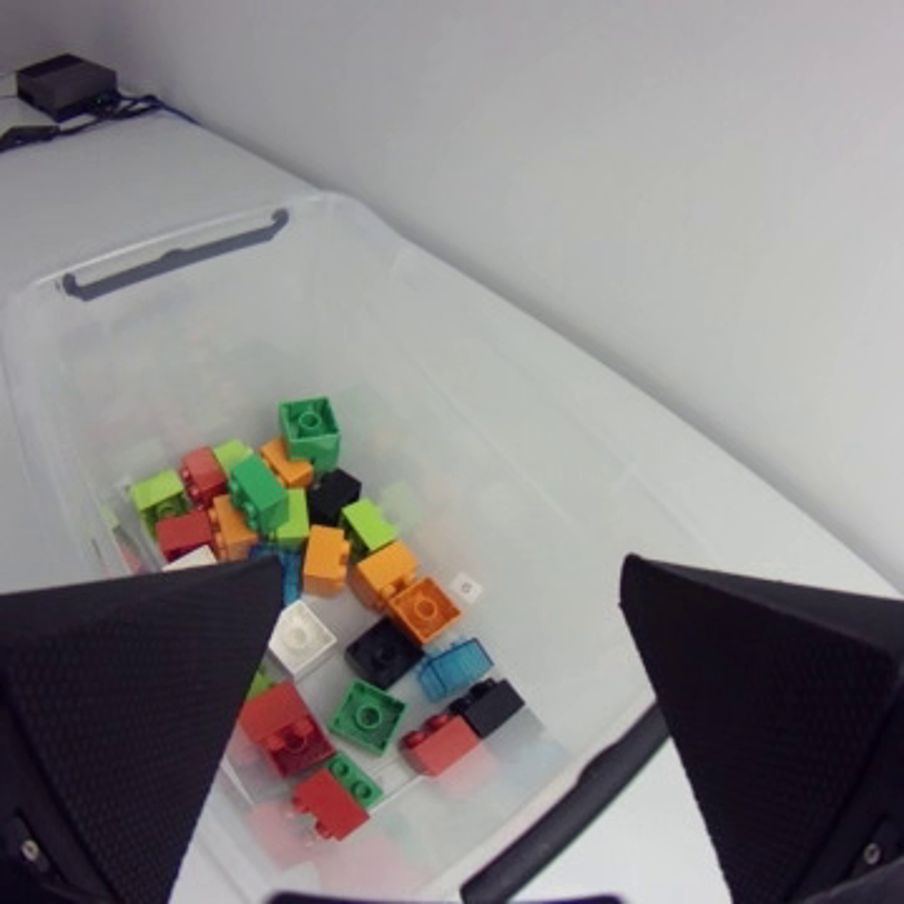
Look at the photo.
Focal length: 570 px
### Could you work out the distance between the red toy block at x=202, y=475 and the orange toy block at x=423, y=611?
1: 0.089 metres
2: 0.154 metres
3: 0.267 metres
2

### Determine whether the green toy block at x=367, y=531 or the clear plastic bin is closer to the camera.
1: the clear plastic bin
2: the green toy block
1

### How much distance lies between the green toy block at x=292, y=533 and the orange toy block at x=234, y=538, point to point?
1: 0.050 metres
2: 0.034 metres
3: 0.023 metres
2

